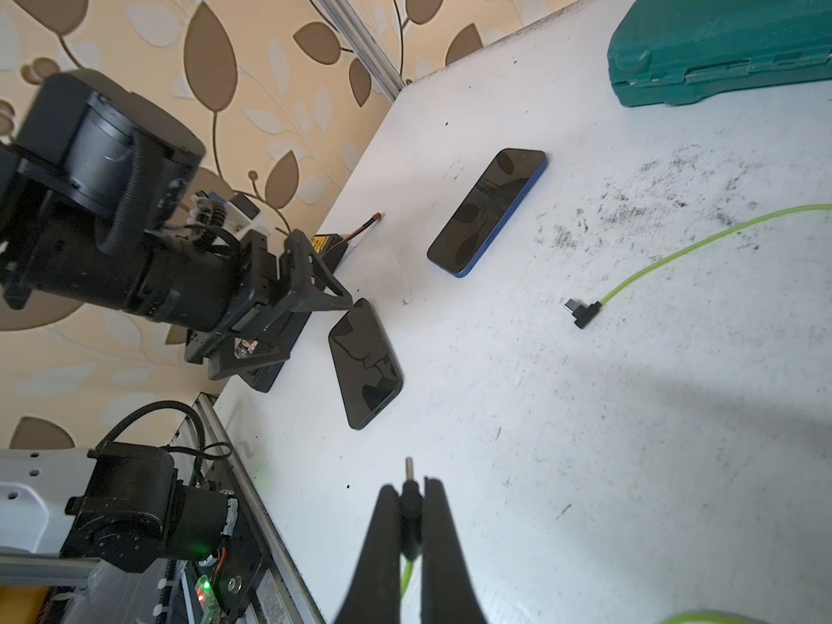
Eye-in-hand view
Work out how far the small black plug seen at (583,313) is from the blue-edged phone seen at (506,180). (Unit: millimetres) ~173mm
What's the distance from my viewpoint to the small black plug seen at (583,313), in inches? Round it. ~10in
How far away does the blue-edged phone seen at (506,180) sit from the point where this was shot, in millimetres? ~367mm
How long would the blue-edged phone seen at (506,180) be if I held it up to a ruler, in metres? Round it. ~0.14m
